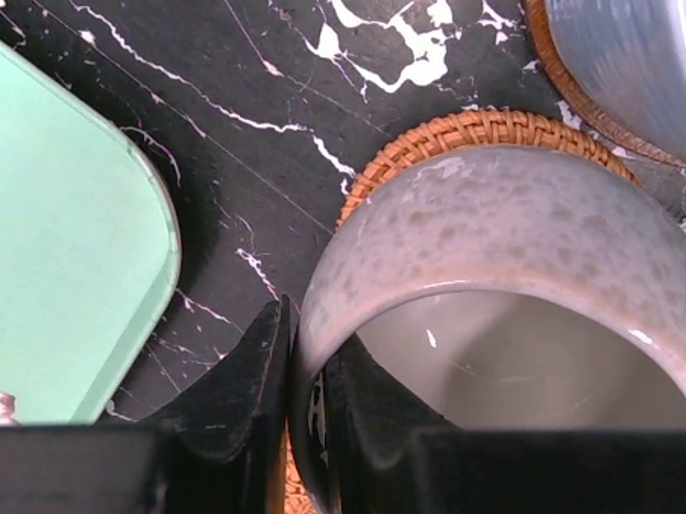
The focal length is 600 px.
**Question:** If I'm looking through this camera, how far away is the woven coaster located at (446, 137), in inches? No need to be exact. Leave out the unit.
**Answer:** 7

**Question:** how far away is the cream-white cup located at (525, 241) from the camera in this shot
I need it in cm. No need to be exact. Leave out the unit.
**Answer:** 10

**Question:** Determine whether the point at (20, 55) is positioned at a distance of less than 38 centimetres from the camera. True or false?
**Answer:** true

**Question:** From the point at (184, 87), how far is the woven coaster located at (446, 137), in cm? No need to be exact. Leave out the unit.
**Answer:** 9

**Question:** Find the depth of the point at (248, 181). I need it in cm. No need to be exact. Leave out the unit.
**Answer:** 20

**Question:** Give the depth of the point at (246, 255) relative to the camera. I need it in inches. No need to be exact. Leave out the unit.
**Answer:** 8

